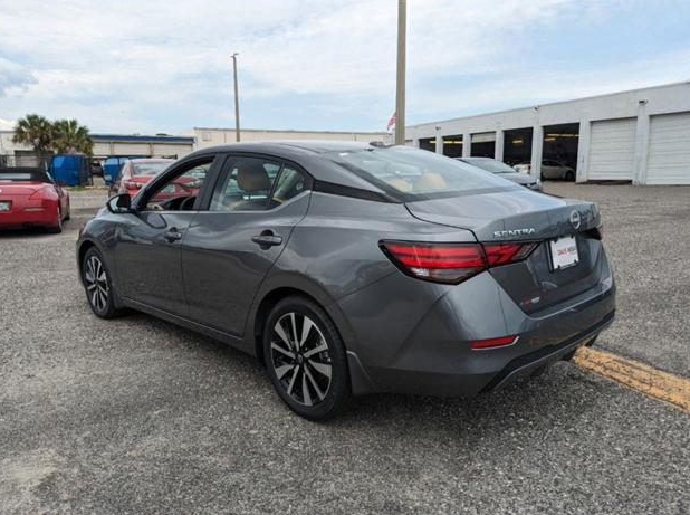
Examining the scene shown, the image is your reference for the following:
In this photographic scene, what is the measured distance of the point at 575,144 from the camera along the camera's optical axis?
3753 cm

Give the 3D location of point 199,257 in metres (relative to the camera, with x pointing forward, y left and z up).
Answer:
(3.56, 0.93, 0.00)

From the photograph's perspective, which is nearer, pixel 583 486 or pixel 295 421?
pixel 583 486

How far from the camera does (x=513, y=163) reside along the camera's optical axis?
3532cm

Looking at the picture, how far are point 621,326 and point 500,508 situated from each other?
265 centimetres

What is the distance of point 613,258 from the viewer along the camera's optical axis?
7100 millimetres

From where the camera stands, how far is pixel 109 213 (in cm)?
474

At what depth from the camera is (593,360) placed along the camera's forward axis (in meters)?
3.75

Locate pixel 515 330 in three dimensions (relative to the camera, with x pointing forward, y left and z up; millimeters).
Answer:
(2487, -756, -322)

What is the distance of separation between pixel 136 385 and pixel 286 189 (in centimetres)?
157

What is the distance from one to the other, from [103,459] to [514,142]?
36144mm

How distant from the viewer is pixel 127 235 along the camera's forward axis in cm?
432

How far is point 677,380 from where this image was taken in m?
3.39

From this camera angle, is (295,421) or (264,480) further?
(295,421)

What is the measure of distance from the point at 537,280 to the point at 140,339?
10.3 ft

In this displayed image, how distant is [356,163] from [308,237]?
569 mm

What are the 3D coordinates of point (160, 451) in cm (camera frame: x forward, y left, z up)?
(274, 91, -95)

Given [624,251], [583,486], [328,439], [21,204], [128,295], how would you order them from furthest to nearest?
[21,204] → [624,251] → [128,295] → [328,439] → [583,486]

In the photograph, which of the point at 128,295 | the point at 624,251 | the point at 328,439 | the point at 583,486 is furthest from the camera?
the point at 624,251

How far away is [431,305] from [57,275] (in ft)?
19.4

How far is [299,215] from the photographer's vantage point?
9.91 feet

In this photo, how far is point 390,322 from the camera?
2554mm

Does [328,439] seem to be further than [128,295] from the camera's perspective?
No
